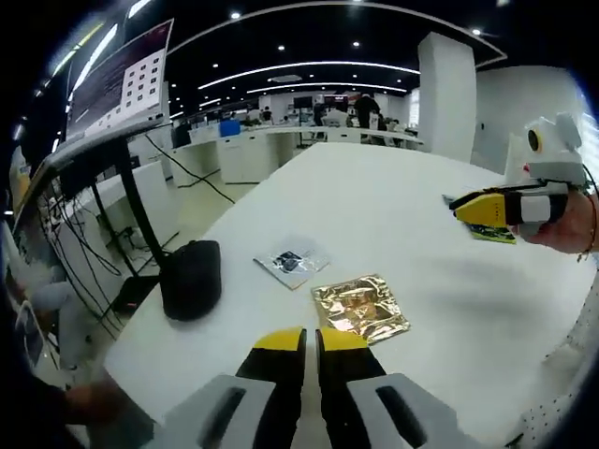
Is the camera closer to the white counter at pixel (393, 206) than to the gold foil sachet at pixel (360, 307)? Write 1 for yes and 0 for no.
0
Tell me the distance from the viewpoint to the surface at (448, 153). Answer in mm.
2049 millimeters.
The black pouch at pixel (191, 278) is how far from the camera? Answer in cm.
15 centimeters.
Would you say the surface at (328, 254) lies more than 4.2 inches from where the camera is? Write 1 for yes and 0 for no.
1
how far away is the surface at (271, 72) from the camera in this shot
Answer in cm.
396 centimeters.
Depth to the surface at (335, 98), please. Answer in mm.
4067 millimeters.
